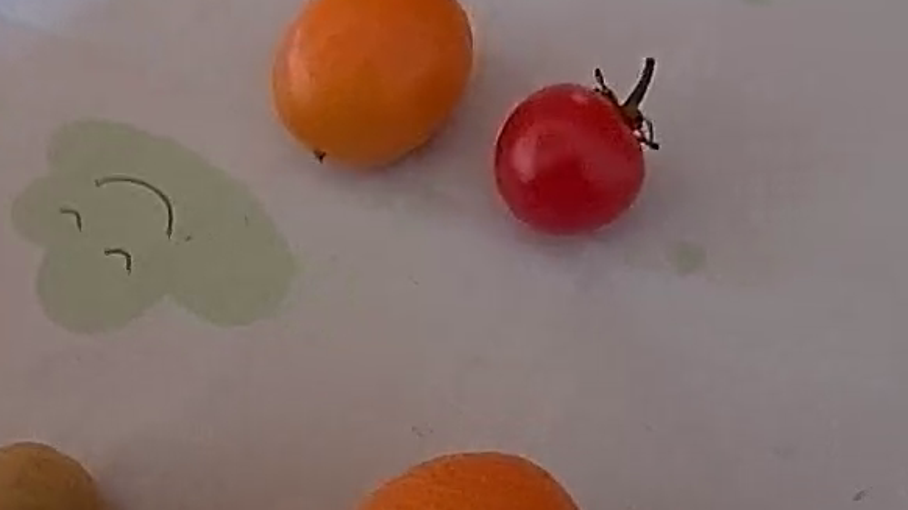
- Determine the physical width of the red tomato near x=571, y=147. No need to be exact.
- 3 centimetres
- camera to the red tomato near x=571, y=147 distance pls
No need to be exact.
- 16 centimetres
